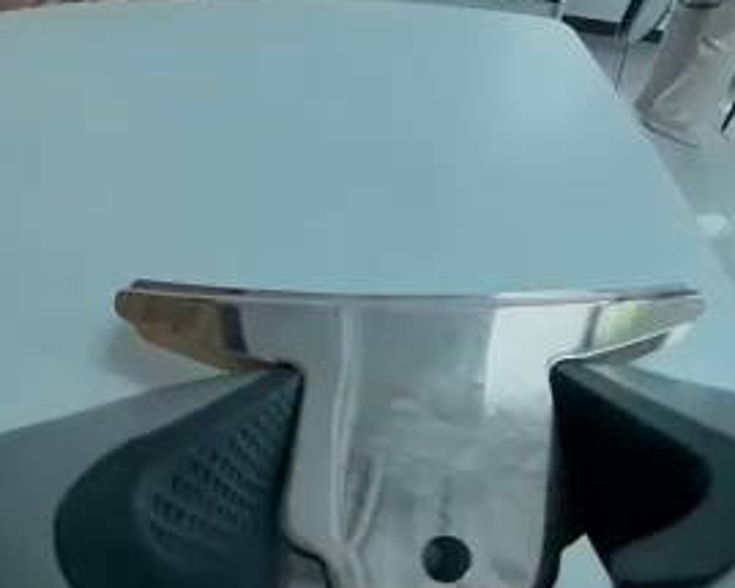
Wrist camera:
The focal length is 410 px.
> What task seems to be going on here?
Possibly scraping or wiping a table
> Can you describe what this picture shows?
A shiny metal piece with a wide straight edge sits between two dark gripper fingers over a pale, empty table, with part of a person in light trousers in the background.
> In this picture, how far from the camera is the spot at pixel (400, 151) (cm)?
19.0 centimeters
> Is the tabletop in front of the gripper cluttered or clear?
The visible part of the tabletop is clear.
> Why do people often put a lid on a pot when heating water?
A lid keeps the heat in, so the water boils sooner.
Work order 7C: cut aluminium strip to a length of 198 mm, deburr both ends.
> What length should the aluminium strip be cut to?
The aluminium strip should be cut to 198 mm.
